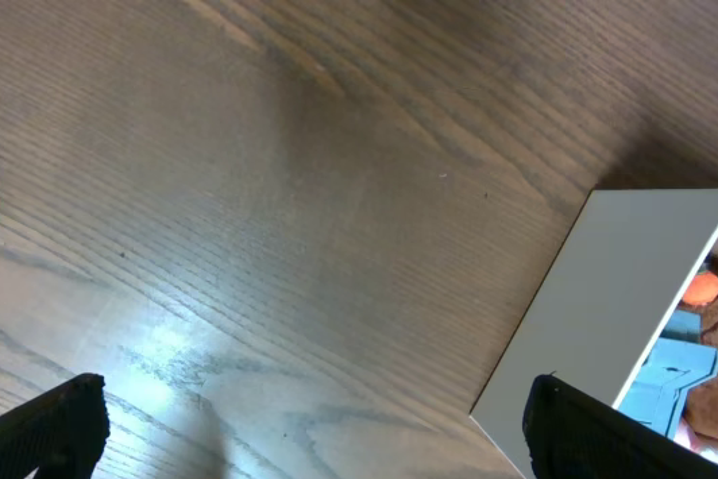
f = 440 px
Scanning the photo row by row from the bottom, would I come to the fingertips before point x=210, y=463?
No.

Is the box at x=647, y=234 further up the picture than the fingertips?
Yes.

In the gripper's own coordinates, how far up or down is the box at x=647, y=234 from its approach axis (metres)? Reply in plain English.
The gripper's vertical error to the box at x=647, y=234, expressed in its own frame, is 0.032 metres down.

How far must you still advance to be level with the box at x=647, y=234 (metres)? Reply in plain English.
Depth-wise, along the approach, the box at x=647, y=234 lies in front of the fingers by 0.154 metres.

